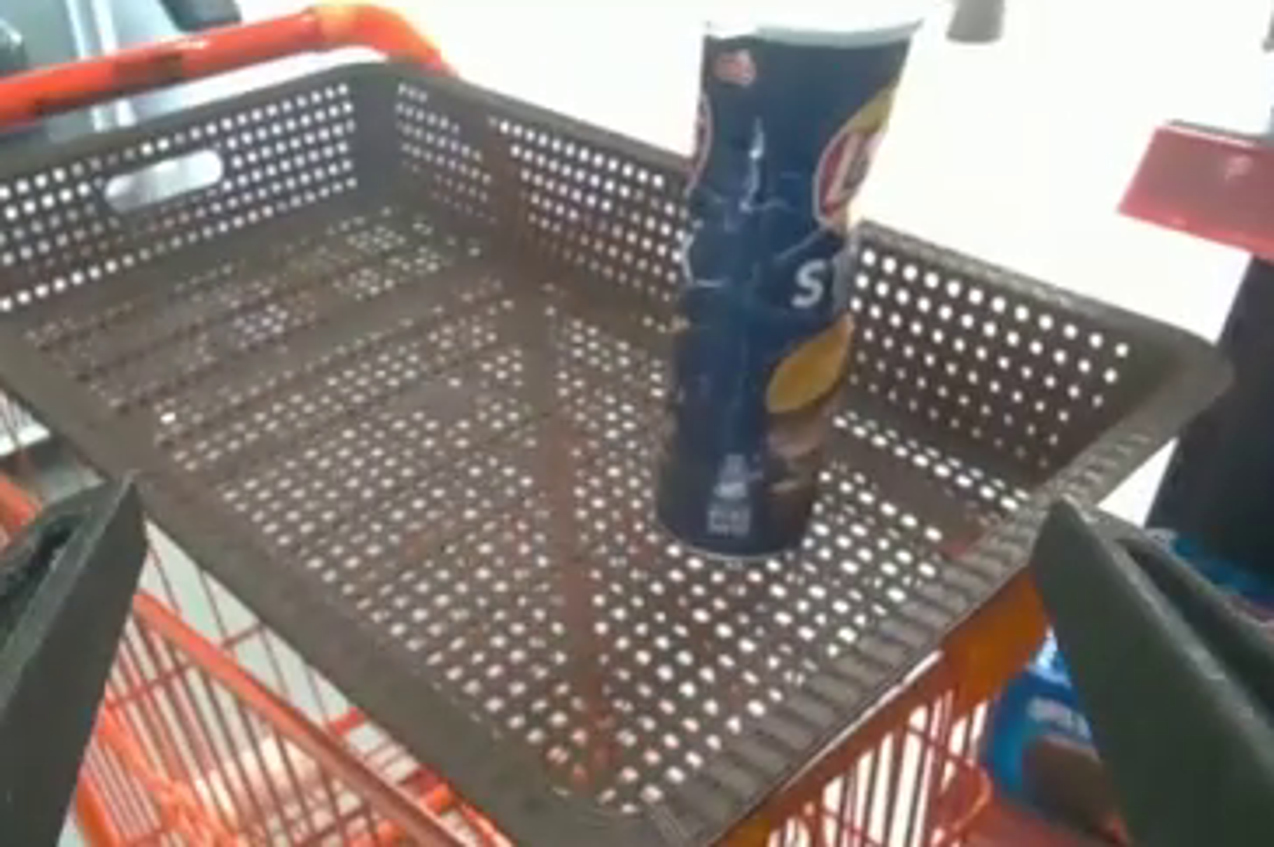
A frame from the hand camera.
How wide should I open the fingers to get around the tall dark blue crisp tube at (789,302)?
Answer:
It's about 2.1 in across.
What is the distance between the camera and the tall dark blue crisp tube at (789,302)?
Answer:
It's about 15.0 in away.
